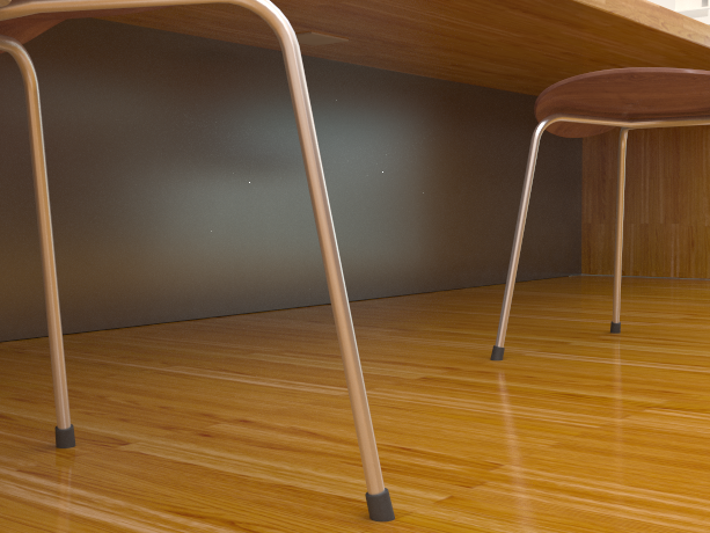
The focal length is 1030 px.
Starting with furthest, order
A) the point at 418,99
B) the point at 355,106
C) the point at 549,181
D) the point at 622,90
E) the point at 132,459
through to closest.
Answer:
the point at 549,181 > the point at 418,99 > the point at 355,106 > the point at 622,90 > the point at 132,459

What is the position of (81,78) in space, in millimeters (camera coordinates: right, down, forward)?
(-481, -331, 1799)

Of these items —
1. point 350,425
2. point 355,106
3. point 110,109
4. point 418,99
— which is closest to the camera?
point 350,425

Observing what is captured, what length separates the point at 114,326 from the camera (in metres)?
1.87

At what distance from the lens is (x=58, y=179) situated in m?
1.77

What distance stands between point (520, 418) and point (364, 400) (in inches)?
15.6

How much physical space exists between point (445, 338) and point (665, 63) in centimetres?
109

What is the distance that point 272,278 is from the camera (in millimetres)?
2206

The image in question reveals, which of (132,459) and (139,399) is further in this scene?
(139,399)

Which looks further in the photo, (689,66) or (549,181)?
(549,181)

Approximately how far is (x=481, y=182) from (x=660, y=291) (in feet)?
1.86

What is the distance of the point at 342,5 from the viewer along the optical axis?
1.71 meters

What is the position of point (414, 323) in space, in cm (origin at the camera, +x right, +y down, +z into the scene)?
(11, 11, 195)

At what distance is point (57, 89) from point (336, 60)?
77 cm

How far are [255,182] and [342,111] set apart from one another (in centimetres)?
34

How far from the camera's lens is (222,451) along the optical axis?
3.03 ft

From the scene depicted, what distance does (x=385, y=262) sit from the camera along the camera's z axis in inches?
99.4

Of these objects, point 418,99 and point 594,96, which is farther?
point 418,99

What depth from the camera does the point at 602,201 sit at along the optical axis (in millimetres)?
3324

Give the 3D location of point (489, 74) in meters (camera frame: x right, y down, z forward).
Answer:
(0.34, -0.49, 2.61)

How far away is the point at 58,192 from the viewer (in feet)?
5.80

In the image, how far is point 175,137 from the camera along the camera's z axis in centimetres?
197

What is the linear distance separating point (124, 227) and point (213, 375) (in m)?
0.63
